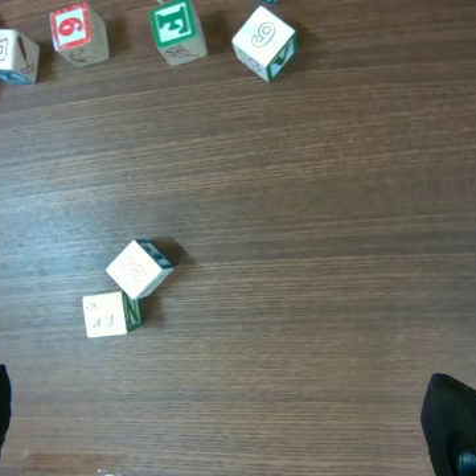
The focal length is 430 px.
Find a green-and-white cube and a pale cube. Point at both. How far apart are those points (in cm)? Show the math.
Green-and-white cube: pixel (110, 310), depth ≈ 29.7 cm
Pale cube: pixel (11, 50), depth ≈ 31.5 cm
Difference in the image plane ≈ 20.4 cm
Depth difference = 31.5 - 29.7 = 1.8 cm
Total distance = √(difference in the image plane² + depth difference²) = √(20.4² + 1.8²) = 20.5 cm
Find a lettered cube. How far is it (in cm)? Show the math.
Pixel: (175, 21)
Opposite edges: (154, 40), (199, 25)
Size in the image = √((199 - 154)² + (40 - 25)²) = 47 px
True size ≈ 3.3 cm
Distance = focal length × true size / size in the image = 430 × 3.3 / 47 = 30.2 cm
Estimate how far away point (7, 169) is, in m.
0.349
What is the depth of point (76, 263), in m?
0.335
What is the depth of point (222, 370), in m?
0.311
